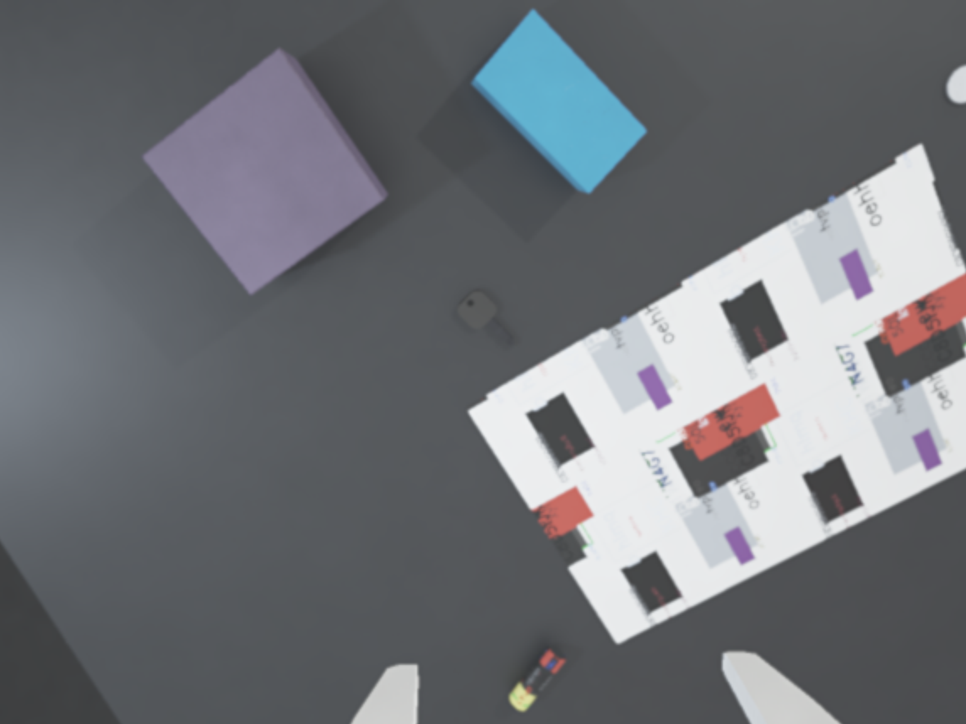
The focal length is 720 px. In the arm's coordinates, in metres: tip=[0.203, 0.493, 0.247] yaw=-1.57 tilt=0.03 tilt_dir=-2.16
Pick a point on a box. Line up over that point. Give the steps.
Box: at (265, 171)
Spot straight below the gripper: (473, 324)
Error right in the picture ≈ -0.102 m
Error up in the picture ≈ 0.092 m
Picture right, in the arm's axes = (cos(yaw), sin(yaw)) = (cos(-1.57), sin(-1.57)) = (0.001, -1.000)
Picture up, in the arm's axes = (-sin(yaw), cos(yaw)) = (1.000, 0.001)
Move = error right × picture right + error up × picture up = -0.102 × (0.001, -1.000) + 0.092 × (1.000, 0.001) = (0.092, 0.102) m
Goal = tip + move = (0.203, 0.493) + (0.092, 0.102) = (0.295, 0.595) m
Length of the move = √(0.092² + 0.102²) = 0.137 m
Lined up to begin with (within 0.02 m)? 0.137 ≥ 0.02, so no
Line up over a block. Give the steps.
Block: at (558, 103)
Spot straight below the gripper: (473, 324)
Error right in the picture ≈ 0.045 m
Error up in the picture ≈ 0.117 m
Picture right, in the arm's axes = (cos(yaw), sin(yaw)) = (cos(-1.57), sin(-1.57)) = (0.001, -1.000)
Picture up, in the arm's axes = (-sin(yaw), cos(yaw)) = (1.000, 0.001)
Move = error right × picture right + error up × picture up = 0.045 × (0.001, -1.000) + 0.117 × (1.000, 0.001) = (0.117, -0.045) m
Goal = tip + move = (0.203, 0.493) + (0.117, -0.045) = (0.320, 0.448) m
Length of the move = √(0.117² + (-0.045)²) = 0.125 m
Lined up to begin with (within 0.02 m)? 0.125 ≥ 0.02, so no
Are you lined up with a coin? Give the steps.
Coin: at (963, 85)
Spot straight below the gripper: (473, 324)
Error right in the picture ≈ 0.271 m
Error up in the picture ≈ 0.119 m
Picture right, in the arm's axes = (cos(yaw), sin(yaw)) = (cos(-1.57), sin(-1.57)) = (0.001, -1.000)
Picture up, in the arm's axes = (-sin(yaw), cos(yaw)) = (1.000, 0.001)
Move = error right × picture right + error up × picture up = 0.271 × (0.001, -1.000) + 0.119 × (1.000, 0.001) = (0.119, -0.271) m
Goal = tip + move = (0.203, 0.493) + (0.119, -0.271) = (0.322, 0.222) m
Length of the move = √(0.119² + (-0.271)²) = 0.296 m
Lined up (within 0.02 m)? 0.296 ≥ 0.02, so no
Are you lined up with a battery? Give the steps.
Battery: at (537, 677)
Spot straight below the gripper: (473, 324)
Error right in the picture ≈ 0.037 m
Error up in the picture ≈ -0.252 m
Picture right, in the arm's axes = (cos(yaw), sin(yaw)) = (cos(-1.57), sin(-1.57)) = (0.001, -1.000)
Picture up, in the arm's axes = (-sin(yaw), cos(yaw)) = (1.000, 0.001)
Move = error right × picture right + error up × picture up = 0.037 × (0.001, -1.000) + (-0.252) × (1.000, 0.001) = (-0.252, -0.037) m
Goal = tip + move = (0.203, 0.493) + (-0.252, -0.037) = (-0.049, 0.456) m
Length of the move = √((-0.252)² + (-0.037)²) = 0.255 m
Lined up (within 0.02 m)? 0.255 ≥ 0.02, so no
